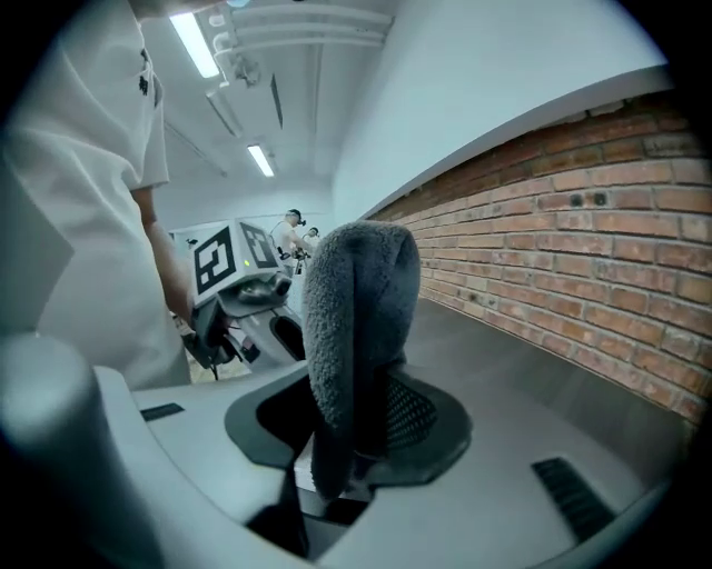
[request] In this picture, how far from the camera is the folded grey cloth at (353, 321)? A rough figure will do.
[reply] The depth of the folded grey cloth at (353, 321) is 8 cm.
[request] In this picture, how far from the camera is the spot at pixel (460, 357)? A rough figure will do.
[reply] The depth of the spot at pixel (460, 357) is 42 cm.
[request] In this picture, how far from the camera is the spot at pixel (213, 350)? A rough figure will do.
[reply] The depth of the spot at pixel (213, 350) is 14 cm.
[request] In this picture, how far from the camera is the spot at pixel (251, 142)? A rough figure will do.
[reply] The depth of the spot at pixel (251, 142) is 254 cm.
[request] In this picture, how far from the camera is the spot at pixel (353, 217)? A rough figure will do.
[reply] The depth of the spot at pixel (353, 217) is 227 cm.
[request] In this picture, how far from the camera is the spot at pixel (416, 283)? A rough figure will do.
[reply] The depth of the spot at pixel (416, 283) is 9 cm.
